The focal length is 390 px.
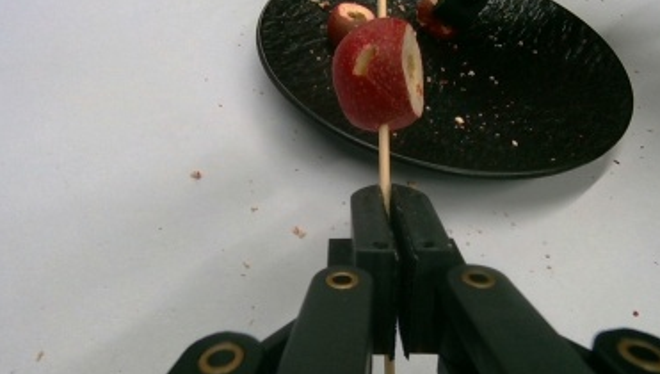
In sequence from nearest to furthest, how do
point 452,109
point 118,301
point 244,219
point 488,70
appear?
point 118,301
point 244,219
point 452,109
point 488,70

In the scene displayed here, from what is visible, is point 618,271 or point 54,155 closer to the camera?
point 618,271

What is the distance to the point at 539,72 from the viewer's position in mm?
226

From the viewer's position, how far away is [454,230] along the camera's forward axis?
16.4 cm

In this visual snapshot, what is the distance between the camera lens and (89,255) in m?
0.148

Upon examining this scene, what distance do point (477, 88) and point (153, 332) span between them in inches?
7.70

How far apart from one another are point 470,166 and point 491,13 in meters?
0.161

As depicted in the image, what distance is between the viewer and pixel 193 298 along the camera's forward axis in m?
0.140

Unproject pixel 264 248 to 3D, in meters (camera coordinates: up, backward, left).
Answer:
(-0.024, -0.154, 0.026)

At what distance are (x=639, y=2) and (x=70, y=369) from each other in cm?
45.4

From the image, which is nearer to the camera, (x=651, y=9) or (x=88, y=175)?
(x=88, y=175)

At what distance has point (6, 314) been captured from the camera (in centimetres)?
13.3

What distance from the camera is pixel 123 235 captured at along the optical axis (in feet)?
0.505

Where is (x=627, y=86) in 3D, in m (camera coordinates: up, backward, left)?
(0.055, -0.202, -0.161)

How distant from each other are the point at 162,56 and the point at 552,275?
23.1cm

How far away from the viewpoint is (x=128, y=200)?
0.165 meters

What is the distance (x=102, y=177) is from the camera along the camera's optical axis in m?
0.171
